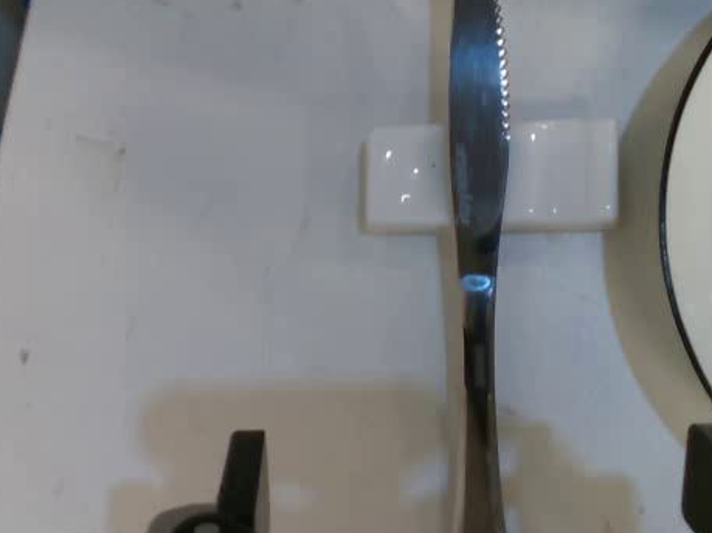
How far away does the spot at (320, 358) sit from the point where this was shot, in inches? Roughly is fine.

12

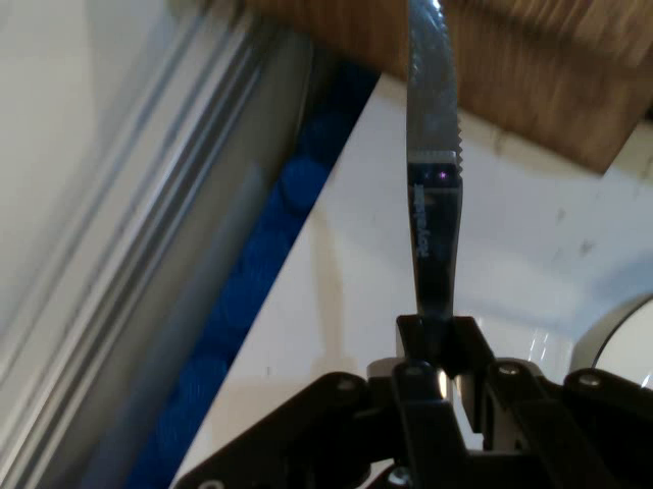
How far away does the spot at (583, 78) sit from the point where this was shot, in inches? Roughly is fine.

13

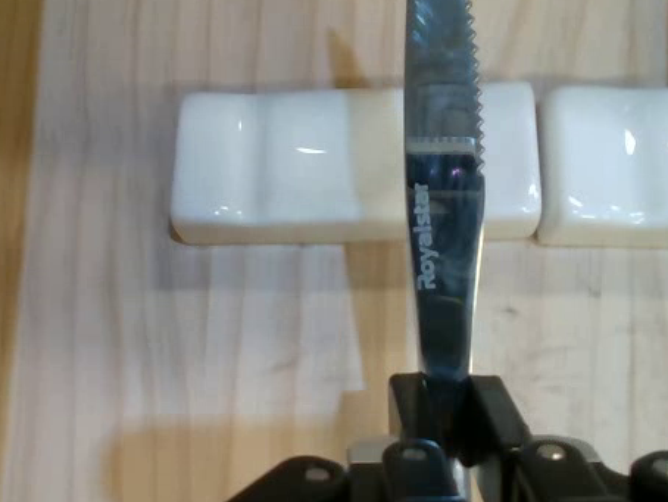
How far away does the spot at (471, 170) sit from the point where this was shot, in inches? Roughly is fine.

7

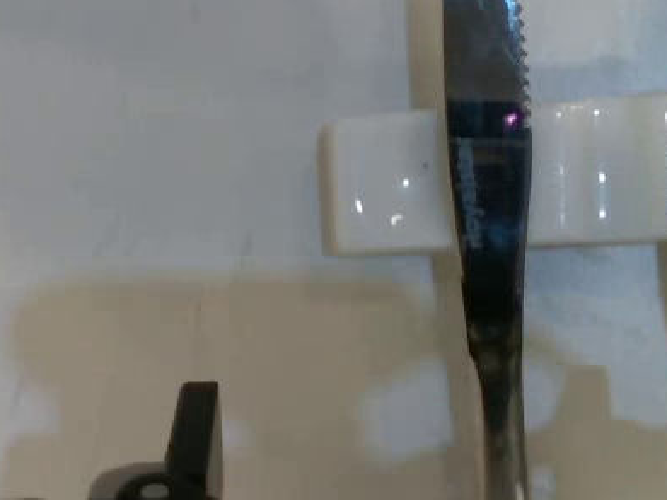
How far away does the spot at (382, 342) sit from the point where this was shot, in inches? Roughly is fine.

10

